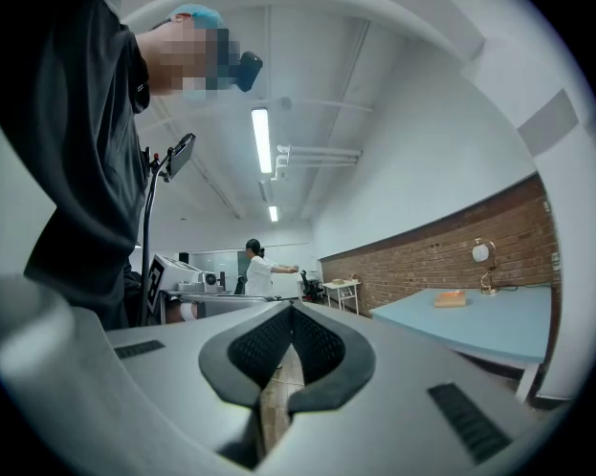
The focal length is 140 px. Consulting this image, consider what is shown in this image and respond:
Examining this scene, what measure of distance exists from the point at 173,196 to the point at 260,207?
2.62 meters

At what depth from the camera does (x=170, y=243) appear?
12.181 ft

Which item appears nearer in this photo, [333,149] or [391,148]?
[391,148]

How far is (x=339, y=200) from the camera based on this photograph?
305.0 cm

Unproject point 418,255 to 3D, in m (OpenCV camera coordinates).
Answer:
(1.378, 0.216, 1.383)

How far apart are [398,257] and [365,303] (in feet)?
4.26

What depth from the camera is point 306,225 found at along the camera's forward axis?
544.9cm

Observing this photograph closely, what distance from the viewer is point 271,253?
5.13 meters

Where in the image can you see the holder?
(450, 299)

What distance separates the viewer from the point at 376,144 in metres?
1.61

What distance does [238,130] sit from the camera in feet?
5.95

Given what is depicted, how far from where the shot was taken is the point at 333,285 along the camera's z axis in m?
2.90

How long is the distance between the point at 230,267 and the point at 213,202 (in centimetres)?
240.0

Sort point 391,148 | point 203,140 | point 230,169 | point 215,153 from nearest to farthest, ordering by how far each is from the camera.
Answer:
point 391,148
point 203,140
point 215,153
point 230,169

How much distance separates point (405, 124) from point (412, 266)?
1.61 m

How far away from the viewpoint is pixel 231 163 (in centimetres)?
252.2

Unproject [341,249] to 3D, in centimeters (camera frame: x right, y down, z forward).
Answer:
(97.5, 27.4, 320.4)

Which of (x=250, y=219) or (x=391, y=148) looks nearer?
(x=391, y=148)
